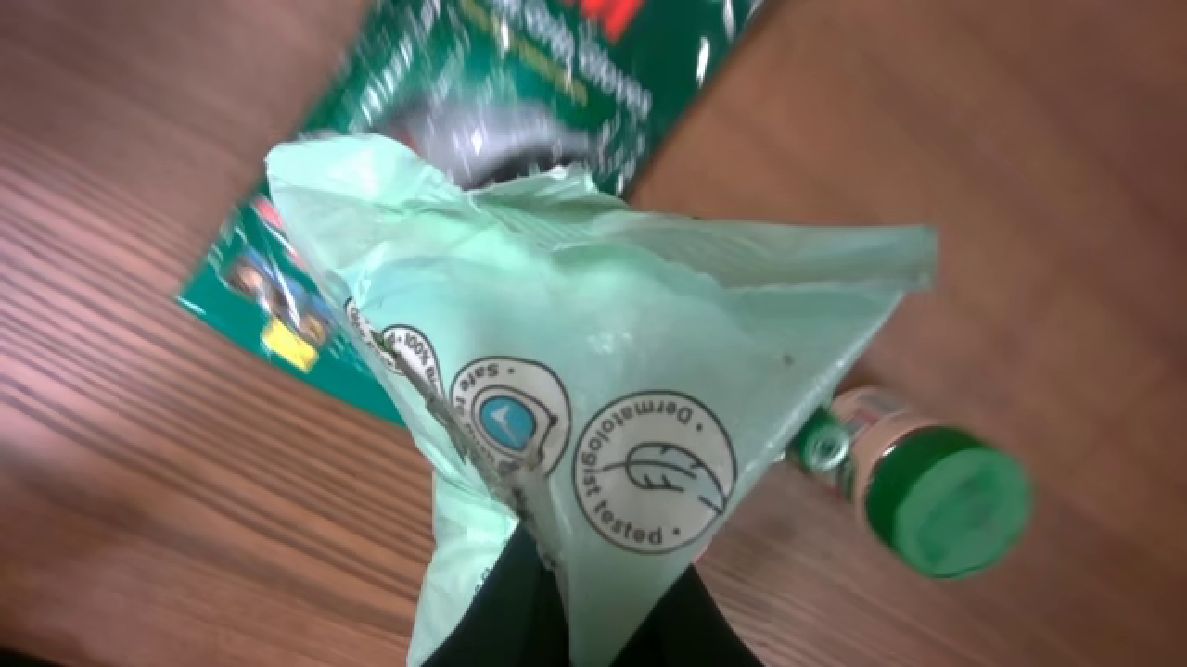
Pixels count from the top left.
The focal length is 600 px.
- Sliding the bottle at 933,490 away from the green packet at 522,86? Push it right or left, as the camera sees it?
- right
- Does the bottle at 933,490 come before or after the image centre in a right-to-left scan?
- before
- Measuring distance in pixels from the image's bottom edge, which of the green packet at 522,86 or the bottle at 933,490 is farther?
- the green packet
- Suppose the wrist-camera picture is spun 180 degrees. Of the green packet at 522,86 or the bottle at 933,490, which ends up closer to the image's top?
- the bottle
